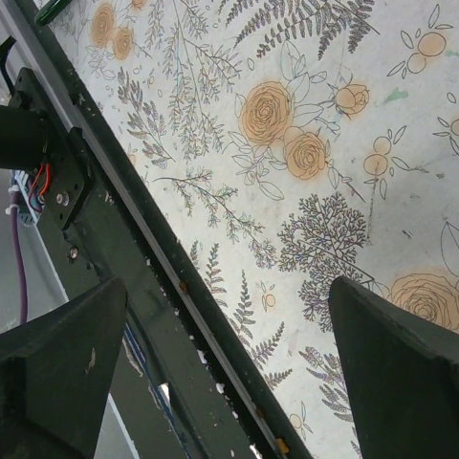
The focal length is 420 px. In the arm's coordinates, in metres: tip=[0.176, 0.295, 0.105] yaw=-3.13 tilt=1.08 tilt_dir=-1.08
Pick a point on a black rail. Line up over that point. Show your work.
Black rail: at (117, 238)
Going straight down, the gripper lands at: (350, 269)
Offset right in the image ≈ -0.214 m
Offset up in the image ≈ 0.020 m
Image right, in the arm's axes = (cos(yaw), sin(yaw)) = (cos(-3.13), sin(-3.13)) = (-1.000, -0.012)
Image up, in the arm's axes = (-sin(yaw), cos(yaw)) = (0.012, -1.000)
Move = offset right × image right + offset up × image up = -0.214 × (-1.000, -0.012) + 0.020 × (0.012, -1.000) = (0.214, -0.017) m
Target = tip + move = (0.176, 0.295) + (0.214, -0.017) = (0.390, 0.278) m
Distance to move = √(0.214² + (-0.017)²) = 0.215 m
Lined up already (within 0.02 m)? 0.215 ≥ 0.02, so no
